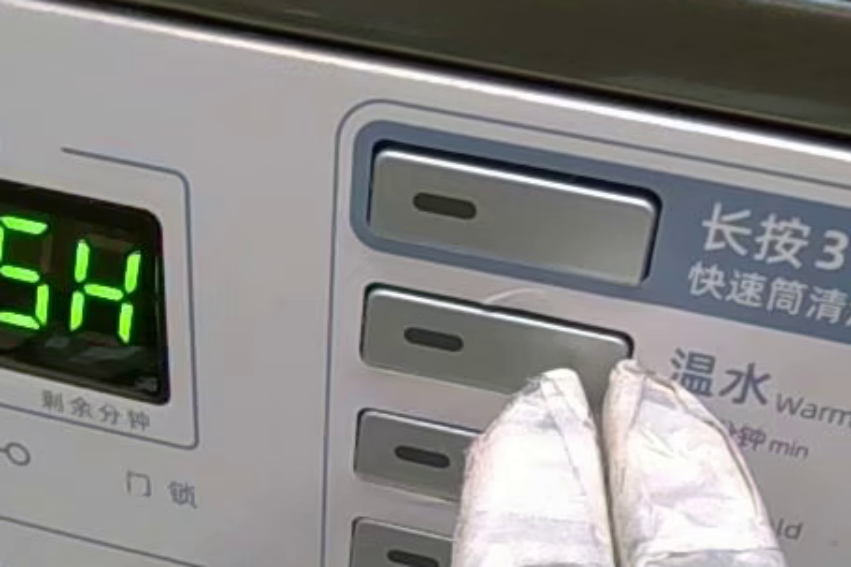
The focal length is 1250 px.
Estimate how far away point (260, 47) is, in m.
0.12
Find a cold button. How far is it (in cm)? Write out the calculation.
Position in the image: (481, 210)
Opposite edges: (371, 190), (651, 241)
Span in the image = √((651 − 371)² + (241 − 190)²) = 285 px
Real span ≈ 2.8 cm
Distance = focal length × real span / span in the image = 1250 × 2.8 / 285 = 12.3 cm
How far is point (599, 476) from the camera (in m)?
0.11
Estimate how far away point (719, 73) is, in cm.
10.8
